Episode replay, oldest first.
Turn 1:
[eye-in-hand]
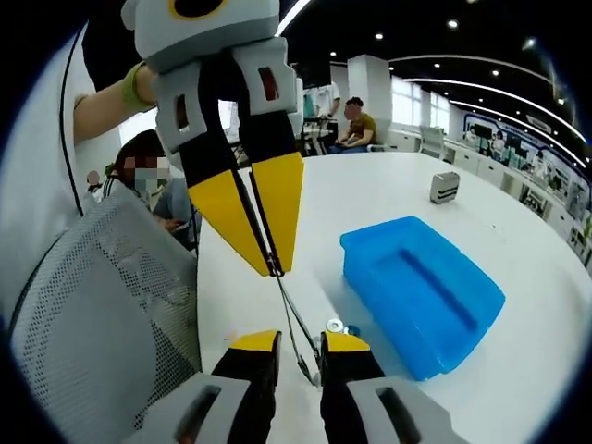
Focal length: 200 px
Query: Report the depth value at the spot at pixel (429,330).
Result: 0.143 metres
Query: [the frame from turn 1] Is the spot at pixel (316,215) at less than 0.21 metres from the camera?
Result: no
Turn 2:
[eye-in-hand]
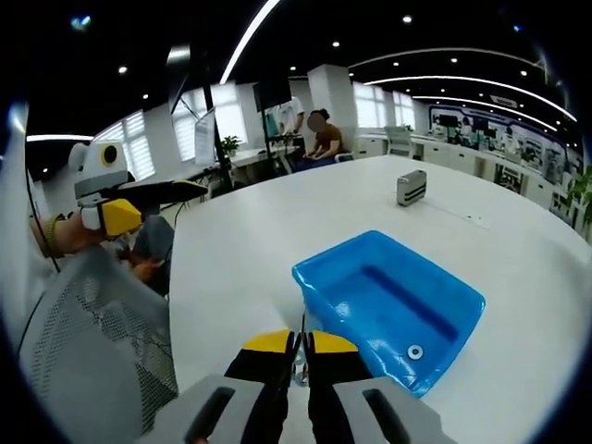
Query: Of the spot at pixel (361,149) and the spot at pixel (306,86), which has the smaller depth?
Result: the spot at pixel (361,149)
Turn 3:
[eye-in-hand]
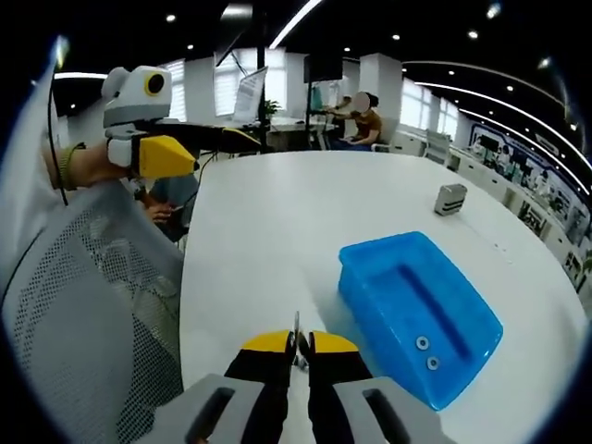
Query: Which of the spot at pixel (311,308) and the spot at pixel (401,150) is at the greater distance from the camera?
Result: the spot at pixel (401,150)
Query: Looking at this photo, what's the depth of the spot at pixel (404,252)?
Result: 0.211 metres
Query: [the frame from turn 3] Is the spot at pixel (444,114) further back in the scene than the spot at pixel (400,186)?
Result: yes
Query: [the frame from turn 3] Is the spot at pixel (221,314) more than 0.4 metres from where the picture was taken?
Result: no
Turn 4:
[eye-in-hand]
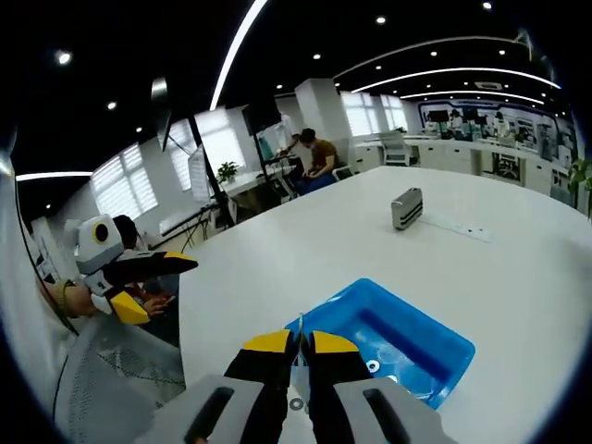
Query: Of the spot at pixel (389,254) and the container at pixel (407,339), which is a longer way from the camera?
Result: the spot at pixel (389,254)
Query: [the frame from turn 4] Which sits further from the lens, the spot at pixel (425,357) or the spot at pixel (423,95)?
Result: the spot at pixel (423,95)
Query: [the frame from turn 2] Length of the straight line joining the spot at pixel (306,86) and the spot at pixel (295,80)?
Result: 0.313 metres
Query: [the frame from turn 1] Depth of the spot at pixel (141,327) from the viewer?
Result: 0.126 metres
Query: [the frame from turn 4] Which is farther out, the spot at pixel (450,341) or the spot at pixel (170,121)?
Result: the spot at pixel (170,121)
